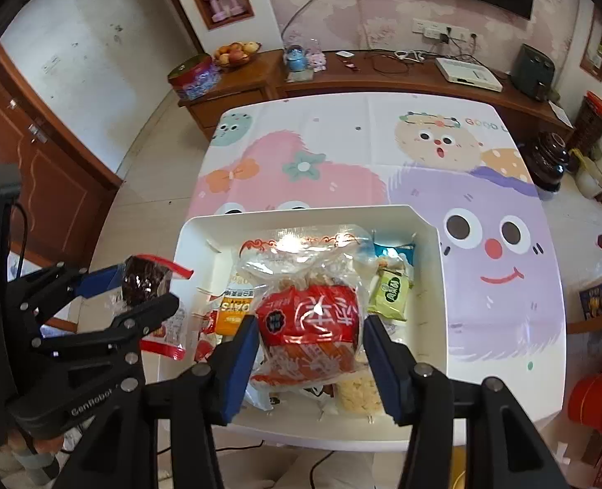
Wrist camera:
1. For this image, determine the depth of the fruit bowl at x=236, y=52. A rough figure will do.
95 centimetres, roughly.
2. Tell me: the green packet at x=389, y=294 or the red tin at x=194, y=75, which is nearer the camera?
The green packet is closest.
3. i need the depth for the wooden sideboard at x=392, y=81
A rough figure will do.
Estimated at 94 centimetres.
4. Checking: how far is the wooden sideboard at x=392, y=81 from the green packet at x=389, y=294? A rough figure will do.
The distance is about 110 centimetres.
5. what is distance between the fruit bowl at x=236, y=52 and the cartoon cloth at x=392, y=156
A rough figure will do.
They're about 109 centimetres apart.
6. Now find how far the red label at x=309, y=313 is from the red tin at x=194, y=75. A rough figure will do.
They're about 122 centimetres apart.
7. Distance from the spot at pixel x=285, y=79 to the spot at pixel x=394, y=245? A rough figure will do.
Roughly 116 centimetres.
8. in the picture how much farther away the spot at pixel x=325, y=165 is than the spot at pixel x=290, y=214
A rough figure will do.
It's 12 centimetres farther away.
